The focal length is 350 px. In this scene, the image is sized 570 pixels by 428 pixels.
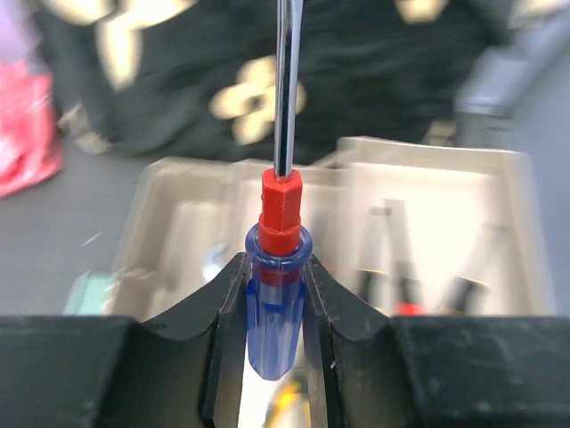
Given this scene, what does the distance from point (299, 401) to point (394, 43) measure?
1.293 feet

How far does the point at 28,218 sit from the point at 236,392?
0.63 m

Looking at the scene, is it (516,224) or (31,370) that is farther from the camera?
(516,224)

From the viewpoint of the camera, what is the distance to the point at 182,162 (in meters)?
0.49

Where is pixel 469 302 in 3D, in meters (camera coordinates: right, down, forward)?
(0.176, 0.079, 0.323)

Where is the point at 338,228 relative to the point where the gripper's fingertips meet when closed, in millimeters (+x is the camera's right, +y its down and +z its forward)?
(71, -5, 260)

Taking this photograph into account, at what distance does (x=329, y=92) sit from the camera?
0.42 meters

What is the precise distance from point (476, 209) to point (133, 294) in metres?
0.42

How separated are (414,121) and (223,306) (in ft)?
1.37

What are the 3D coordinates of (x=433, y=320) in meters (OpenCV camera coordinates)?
(0.015, 0.010, 0.034)

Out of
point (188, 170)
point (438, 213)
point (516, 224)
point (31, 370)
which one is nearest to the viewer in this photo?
point (31, 370)

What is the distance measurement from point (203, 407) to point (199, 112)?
0.43m

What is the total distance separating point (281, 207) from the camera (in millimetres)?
103

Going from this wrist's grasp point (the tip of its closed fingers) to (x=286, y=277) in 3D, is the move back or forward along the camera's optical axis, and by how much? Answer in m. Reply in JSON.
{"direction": "back", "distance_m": 0.033}

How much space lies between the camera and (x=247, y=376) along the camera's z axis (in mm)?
363

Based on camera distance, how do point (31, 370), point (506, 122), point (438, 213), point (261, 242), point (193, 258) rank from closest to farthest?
point (31, 370), point (261, 242), point (438, 213), point (193, 258), point (506, 122)

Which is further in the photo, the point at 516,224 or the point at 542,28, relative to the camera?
the point at 542,28

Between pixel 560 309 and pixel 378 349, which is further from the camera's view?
pixel 560 309

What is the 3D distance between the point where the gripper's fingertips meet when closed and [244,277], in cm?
3.4

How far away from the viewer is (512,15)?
1.214ft

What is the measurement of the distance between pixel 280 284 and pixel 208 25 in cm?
37.3

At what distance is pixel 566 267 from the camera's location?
508mm

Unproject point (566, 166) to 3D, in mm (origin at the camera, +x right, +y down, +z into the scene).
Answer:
(432, -78, 522)

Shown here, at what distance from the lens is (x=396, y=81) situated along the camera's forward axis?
1.336 feet

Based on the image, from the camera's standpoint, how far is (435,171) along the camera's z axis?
383 mm

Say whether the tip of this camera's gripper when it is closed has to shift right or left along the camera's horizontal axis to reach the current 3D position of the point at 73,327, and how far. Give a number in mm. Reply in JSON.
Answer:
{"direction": "left", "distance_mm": 18}

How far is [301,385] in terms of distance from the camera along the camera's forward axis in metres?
0.34
